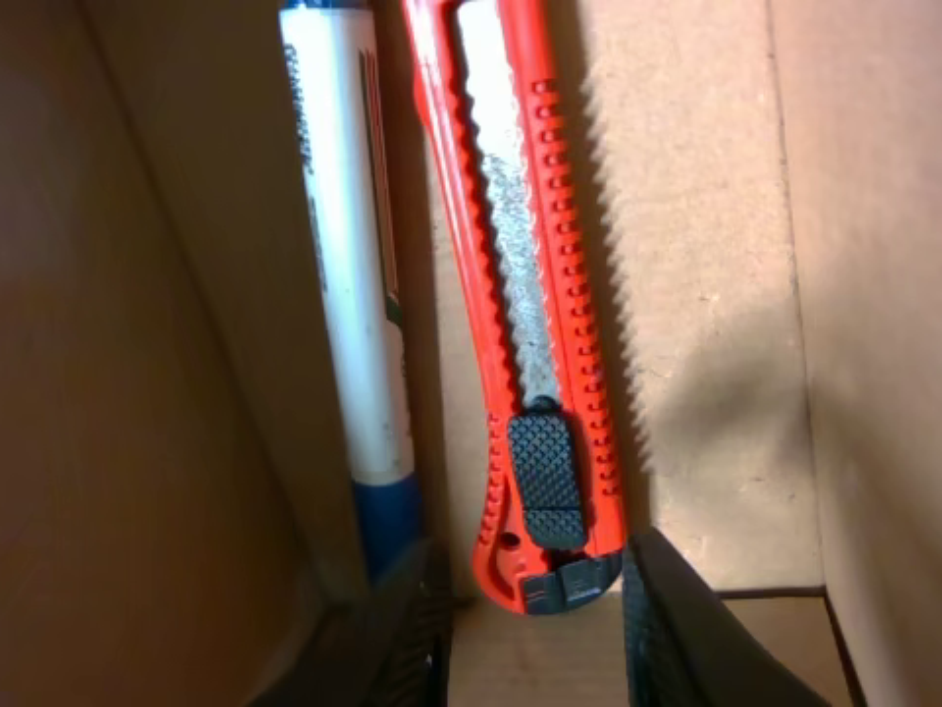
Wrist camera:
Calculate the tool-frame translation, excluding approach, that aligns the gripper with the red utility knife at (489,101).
left 9 millimetres, up 65 millimetres
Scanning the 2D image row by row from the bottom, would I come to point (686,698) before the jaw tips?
yes
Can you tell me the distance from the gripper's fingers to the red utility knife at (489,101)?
82 millimetres
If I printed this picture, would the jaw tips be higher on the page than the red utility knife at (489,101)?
no
